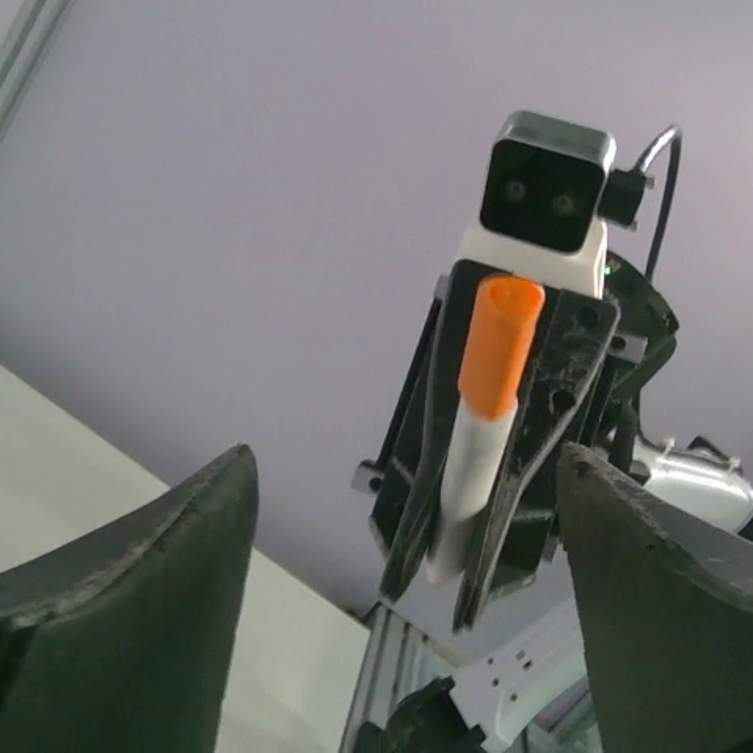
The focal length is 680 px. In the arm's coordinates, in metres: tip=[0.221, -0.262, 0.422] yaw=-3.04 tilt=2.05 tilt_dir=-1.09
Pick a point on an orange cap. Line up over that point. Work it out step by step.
Orange cap: pixel (510, 297)
Going straight down, the gripper lands at: (407, 459)
Gap right in the image ≈ -0.006 m (measured parallel to the ground, though from here the point appears right of the landing spot)
Gap up in the image ≈ -0.013 m (measured parallel to the ground, though from here the point appears above the landing spot)
Image right, in the arm's axes = (cos(yaw), sin(yaw)) = (cos(-3.04), sin(-3.04)) = (-0.995, -0.101)
Image up, in the arm's axes = (-sin(yaw), cos(yaw)) = (0.101, -0.995)
Move = gap right × image right + gap up × image up = -0.006 × (-0.995, -0.101) + (-0.013) × (0.101, -0.995) = (0.005, 0.014) m
Target = tip + move = (0.221, -0.262) + (0.005, 0.014) = (0.226, -0.248) m
Distance to move = √(0.005² + 0.014²) = 0.015 m
Already lined up (within 0.02 m)? 0.015 < 0.02, so yes
